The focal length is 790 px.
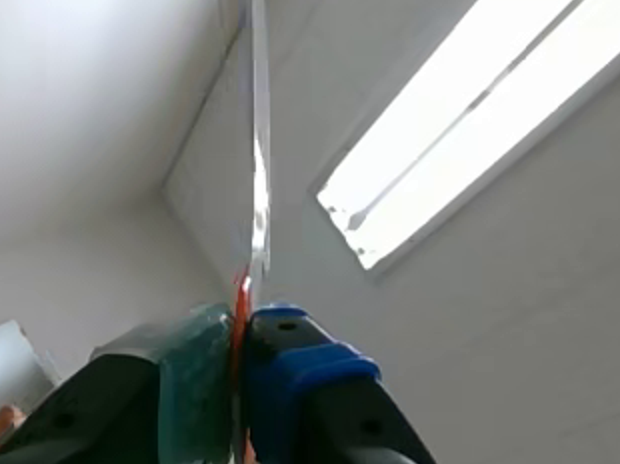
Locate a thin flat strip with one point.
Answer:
[261, 135]

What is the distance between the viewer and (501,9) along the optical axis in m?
1.505

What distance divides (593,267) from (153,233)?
1.551 meters

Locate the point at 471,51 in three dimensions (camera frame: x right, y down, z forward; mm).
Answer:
(318, -355, 1586)

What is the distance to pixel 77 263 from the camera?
251.0 centimetres

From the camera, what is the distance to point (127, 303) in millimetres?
2528

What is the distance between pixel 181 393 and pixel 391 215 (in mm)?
1840

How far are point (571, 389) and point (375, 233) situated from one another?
60.8 cm

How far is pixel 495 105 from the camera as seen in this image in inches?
62.61

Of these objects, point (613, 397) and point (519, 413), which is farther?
point (519, 413)

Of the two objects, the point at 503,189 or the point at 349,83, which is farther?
the point at 349,83

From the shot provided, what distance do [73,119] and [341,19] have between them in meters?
0.705

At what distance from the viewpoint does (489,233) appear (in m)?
1.715

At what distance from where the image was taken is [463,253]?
179.3cm

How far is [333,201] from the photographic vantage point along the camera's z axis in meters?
2.062

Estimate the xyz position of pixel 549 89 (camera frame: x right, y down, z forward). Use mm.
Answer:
(447, -265, 1491)

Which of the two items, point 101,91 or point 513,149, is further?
point 101,91

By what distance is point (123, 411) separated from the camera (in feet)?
0.268
